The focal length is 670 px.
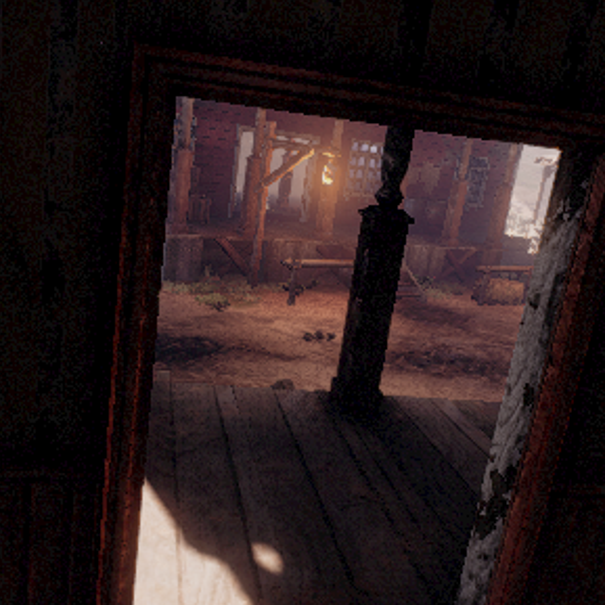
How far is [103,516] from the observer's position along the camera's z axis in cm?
241

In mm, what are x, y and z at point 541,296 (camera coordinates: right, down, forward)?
(966, -20, 2775)

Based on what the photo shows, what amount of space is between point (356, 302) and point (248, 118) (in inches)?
490

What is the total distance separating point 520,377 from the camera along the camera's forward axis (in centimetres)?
287

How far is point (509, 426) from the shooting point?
2.91 meters

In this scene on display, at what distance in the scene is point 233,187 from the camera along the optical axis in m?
16.9

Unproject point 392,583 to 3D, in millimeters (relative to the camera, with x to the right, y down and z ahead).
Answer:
(450, 1423, 3366)

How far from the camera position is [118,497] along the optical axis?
94.3 inches

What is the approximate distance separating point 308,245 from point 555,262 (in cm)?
1259

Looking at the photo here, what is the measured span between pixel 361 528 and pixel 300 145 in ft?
33.0

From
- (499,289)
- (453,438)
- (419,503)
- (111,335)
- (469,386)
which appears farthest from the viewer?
(499,289)

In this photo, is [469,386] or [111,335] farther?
[469,386]

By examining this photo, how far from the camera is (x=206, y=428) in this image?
482cm

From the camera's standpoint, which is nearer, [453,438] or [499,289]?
[453,438]

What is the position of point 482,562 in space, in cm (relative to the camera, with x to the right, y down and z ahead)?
(80, 117, 302)

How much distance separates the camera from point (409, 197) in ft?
64.3

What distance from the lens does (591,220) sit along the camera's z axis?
252cm

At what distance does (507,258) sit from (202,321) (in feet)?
48.7

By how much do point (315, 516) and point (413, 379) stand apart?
6.07 m

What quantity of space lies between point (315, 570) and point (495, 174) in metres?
20.2

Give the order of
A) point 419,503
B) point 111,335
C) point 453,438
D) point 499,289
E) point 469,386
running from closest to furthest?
point 111,335 < point 419,503 < point 453,438 < point 469,386 < point 499,289

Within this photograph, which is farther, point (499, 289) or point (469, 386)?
point (499, 289)

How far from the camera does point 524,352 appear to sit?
9.36ft
